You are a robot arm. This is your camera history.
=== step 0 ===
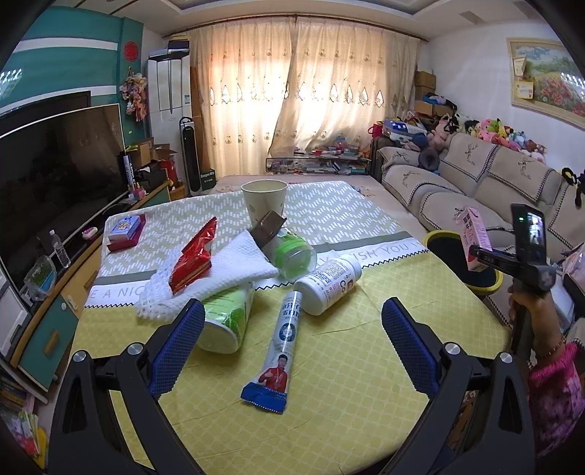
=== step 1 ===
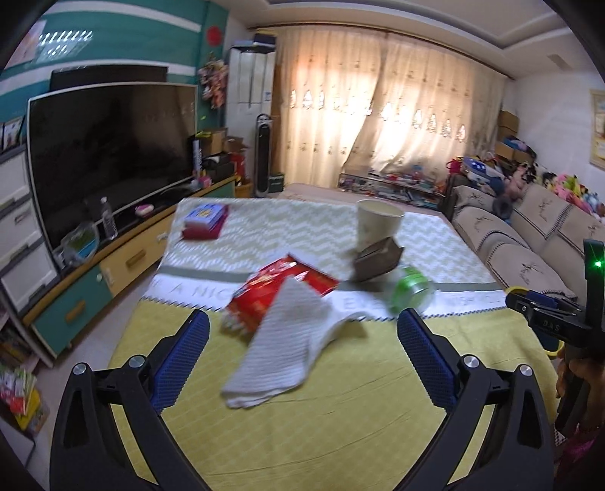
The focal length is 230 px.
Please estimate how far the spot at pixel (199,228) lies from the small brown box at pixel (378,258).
28.8 centimetres

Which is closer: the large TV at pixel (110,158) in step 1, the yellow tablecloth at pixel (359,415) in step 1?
the yellow tablecloth

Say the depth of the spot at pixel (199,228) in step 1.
36.9 centimetres

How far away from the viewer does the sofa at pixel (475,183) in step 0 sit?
138.7 centimetres

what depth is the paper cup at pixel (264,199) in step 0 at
36.2 centimetres

